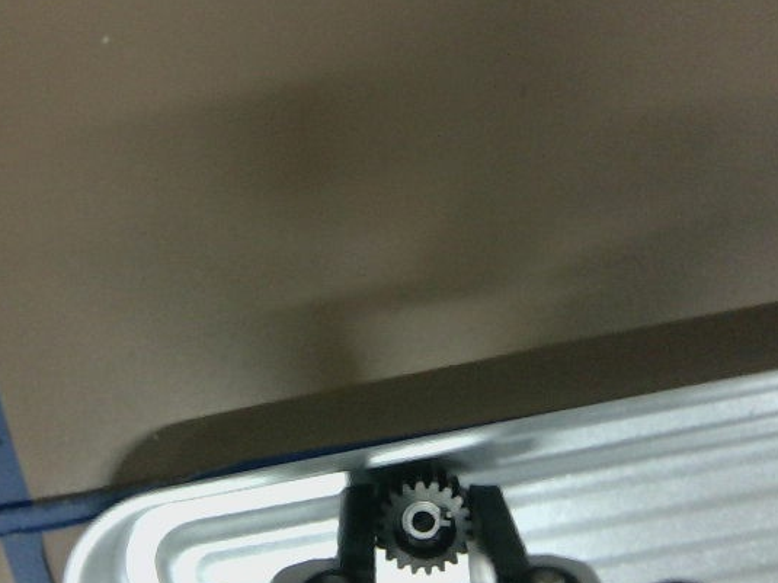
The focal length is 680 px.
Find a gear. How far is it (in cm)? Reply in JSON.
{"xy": [423, 524], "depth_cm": 14.9}
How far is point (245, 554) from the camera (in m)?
0.157
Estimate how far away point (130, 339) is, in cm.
15.3
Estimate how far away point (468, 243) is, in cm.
14.9
